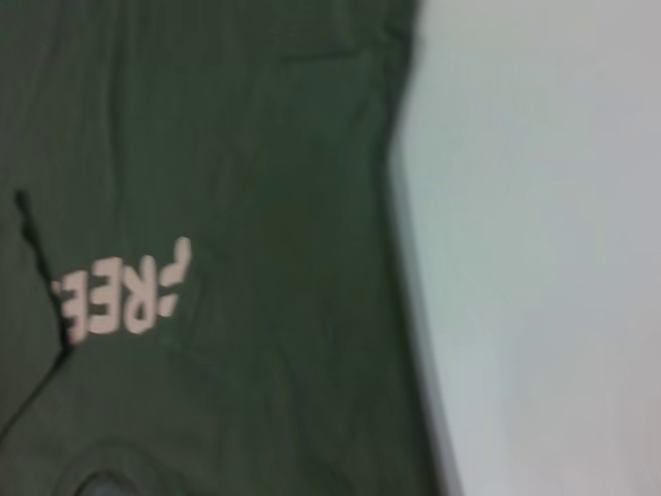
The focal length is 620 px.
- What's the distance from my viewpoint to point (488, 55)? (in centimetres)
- 28.4 cm
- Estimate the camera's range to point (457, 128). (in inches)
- 11.3 in
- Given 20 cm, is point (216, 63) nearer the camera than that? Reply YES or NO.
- NO
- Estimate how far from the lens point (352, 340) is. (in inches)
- 12.0 in
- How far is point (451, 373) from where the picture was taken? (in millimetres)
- 271 mm
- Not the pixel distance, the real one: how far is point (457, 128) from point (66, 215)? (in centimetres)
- 34.0 cm
